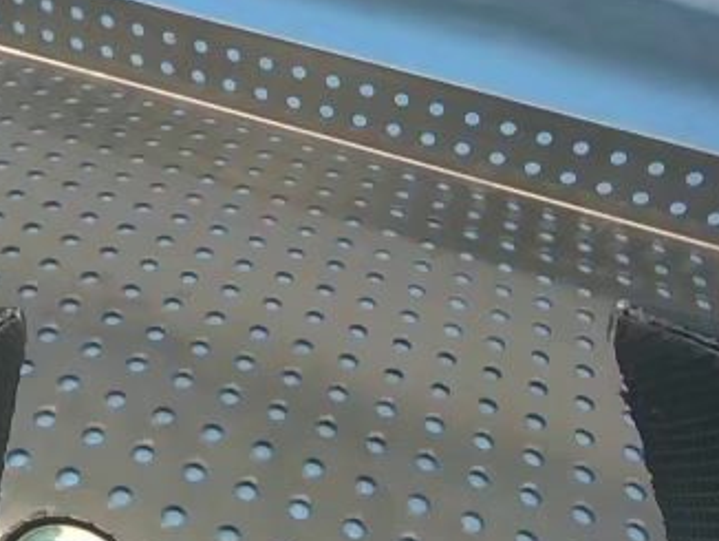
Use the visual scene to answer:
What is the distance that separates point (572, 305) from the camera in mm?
353

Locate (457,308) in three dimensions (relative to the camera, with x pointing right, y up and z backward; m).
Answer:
(0.036, -0.014, -0.338)

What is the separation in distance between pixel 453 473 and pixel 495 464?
0.048 feet

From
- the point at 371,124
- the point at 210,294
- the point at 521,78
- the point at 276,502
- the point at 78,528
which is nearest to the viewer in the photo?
the point at 78,528

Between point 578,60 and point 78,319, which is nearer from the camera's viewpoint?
point 78,319

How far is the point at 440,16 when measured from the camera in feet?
1.826

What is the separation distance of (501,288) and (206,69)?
0.553 feet

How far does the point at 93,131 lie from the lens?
0.373m

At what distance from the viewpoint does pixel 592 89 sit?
51.7 centimetres

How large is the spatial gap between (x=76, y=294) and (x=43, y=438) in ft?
0.209

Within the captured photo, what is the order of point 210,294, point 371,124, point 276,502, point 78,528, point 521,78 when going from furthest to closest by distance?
point 521,78 > point 371,124 > point 210,294 > point 276,502 > point 78,528

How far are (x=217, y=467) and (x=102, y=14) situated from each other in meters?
0.239

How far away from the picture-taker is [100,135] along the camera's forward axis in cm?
37.1

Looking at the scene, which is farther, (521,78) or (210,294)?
(521,78)

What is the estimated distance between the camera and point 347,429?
0.276 metres

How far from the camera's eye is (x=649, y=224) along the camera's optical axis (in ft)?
1.350

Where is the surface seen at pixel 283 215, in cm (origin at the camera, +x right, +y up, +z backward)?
(-3.2, 2.2, -35.6)

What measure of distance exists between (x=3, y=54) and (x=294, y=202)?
17.2 centimetres

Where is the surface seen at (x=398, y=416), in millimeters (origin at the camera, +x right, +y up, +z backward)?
(11, -46, -286)

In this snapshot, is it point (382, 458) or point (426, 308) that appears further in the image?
point (426, 308)

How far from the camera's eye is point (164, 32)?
393mm

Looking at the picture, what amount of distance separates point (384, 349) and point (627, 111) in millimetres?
266

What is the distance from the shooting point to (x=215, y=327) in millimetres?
297
